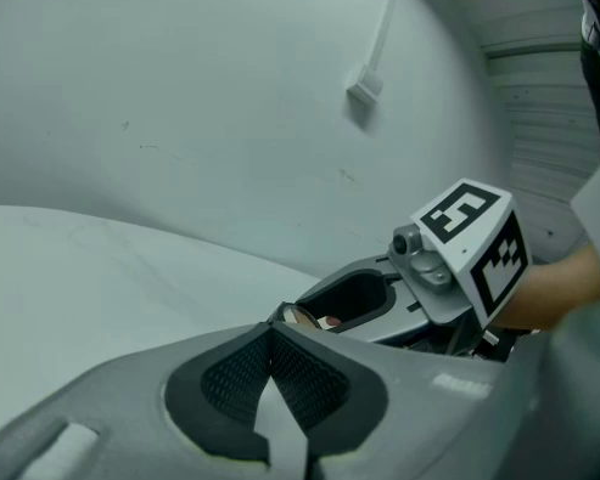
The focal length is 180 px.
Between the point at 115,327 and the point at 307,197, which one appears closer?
the point at 115,327

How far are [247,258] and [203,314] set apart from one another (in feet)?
0.823

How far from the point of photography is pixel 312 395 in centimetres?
7.0

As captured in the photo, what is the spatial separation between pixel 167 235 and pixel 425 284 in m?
0.474

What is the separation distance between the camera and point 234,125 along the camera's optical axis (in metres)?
0.376

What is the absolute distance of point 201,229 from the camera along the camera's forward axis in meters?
0.427

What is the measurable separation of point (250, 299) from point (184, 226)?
0.263 m

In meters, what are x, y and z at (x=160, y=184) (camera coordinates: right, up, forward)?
(-0.330, 0.134, 0.352)

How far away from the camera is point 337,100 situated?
1.463 ft

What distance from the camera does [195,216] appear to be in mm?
411

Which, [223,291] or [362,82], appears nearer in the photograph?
[223,291]

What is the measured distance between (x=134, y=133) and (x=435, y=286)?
1.890 ft

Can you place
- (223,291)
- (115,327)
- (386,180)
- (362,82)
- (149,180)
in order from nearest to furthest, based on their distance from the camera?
(115,327) < (223,291) < (149,180) < (362,82) < (386,180)

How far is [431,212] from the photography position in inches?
5.62

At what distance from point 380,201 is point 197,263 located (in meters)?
0.597

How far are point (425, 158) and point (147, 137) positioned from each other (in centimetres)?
94.2

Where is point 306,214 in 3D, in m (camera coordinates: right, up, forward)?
(0.018, 0.074, 0.528)

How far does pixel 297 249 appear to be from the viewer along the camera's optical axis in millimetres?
557

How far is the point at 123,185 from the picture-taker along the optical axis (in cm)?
31.2

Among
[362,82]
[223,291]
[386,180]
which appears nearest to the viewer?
[223,291]

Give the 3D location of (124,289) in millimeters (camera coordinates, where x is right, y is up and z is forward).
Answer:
(-233, -71, 179)

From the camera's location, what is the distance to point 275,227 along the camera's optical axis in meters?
0.506

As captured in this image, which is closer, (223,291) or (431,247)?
(431,247)
